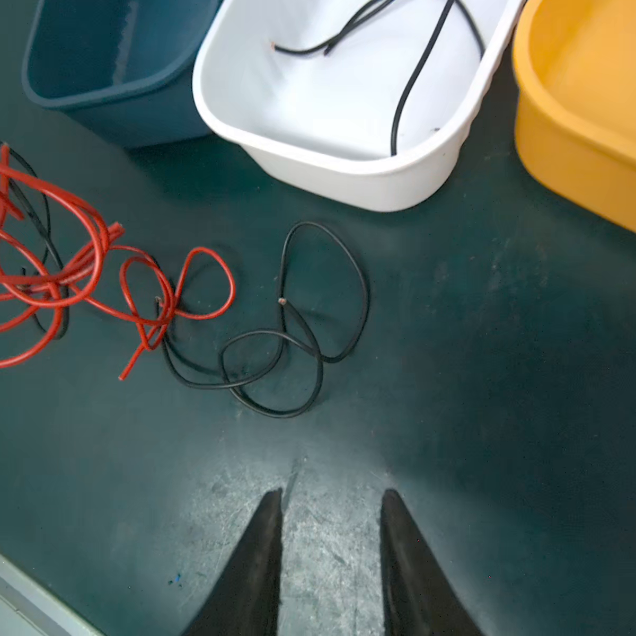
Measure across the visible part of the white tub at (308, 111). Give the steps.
Real span ≈ 14.8 cm
Edges: (196, 105), (479, 105)
Span in the image = 479 − 196 = 283 px
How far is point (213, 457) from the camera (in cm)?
22.2
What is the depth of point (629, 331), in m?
0.175
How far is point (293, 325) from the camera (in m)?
0.226
